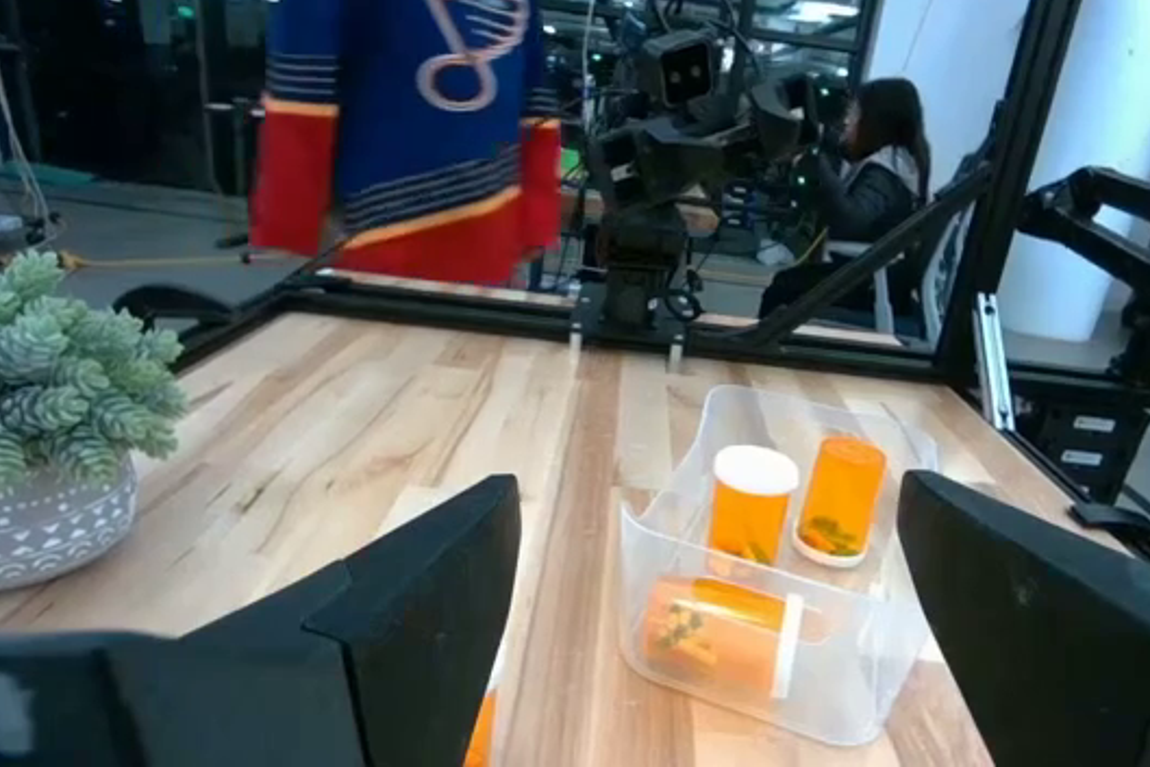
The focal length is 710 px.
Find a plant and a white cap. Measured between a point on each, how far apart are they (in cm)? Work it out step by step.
Plant: at (66, 390), depth ≈ 30.3 cm
White cap: at (757, 470), depth ≈ 38.6 cm
Difference across the image ≈ 31.5 cm
Depth difference = 38.6 − 30.3 = 8.3 cm
Straight-line distance = √(difference across the image² + depth difference²) = √(31.5² + 8.3²) = 32.6 cm
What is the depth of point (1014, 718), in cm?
7.8
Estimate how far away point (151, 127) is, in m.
3.795
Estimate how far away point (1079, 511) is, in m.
0.532
